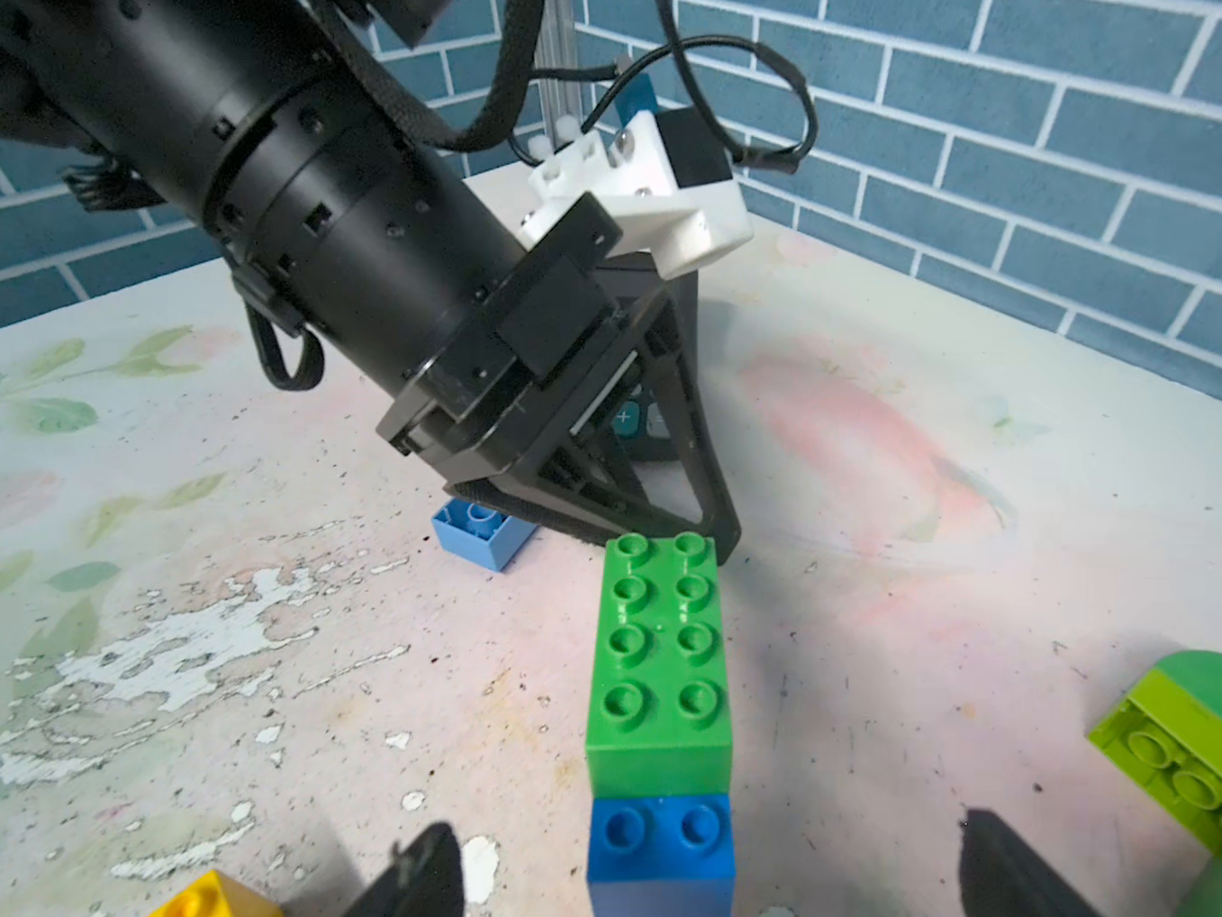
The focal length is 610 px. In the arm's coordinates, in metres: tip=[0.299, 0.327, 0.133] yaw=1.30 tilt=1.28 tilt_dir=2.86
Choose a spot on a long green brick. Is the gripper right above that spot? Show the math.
Long green brick: pixel (658, 667)
Going straight down, the gripper lands at: (693, 916)
Offset right in the picture ≈ -0.009 m
Offset up in the picture ≈ 0.039 m
Picture right, in the arm's axes = (cos(yaw), sin(yaw)) = (cos(1.30), sin(1.30)) = (0.267, 0.964)
Picture up, in the arm's axes = (-sin(yaw), cos(yaw)) = (-0.964, 0.267)
Move = offset right × picture right + offset up × picture up = -0.009 × (0.267, 0.964) + 0.039 × (-0.964, 0.267) = (-0.040, 0.002) m
Target = tip + move = (0.299, 0.327) + (-0.040, 0.002) = (0.259, 0.329) m
Length of the move = √((-0.040)² + 0.002²) = 0.040 m
Lined up (within 0.02 m)? 0.040 ≥ 0.02, so no
